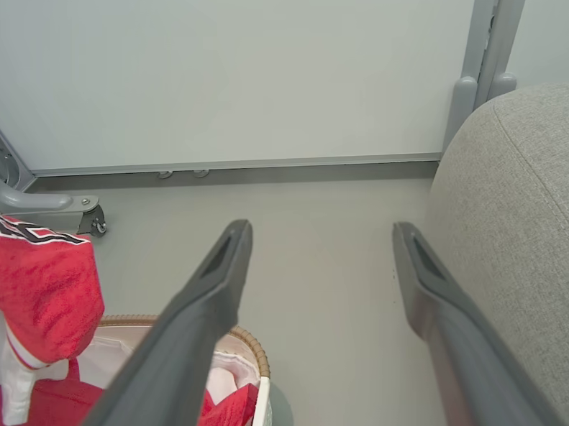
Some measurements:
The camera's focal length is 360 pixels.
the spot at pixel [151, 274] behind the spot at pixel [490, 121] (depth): 13 inches
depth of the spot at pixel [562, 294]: 8 inches
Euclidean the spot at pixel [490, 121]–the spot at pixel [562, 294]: 8 inches
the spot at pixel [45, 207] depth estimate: 29 inches
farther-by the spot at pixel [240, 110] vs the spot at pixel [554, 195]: 17 inches
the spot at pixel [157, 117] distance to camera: 28 inches
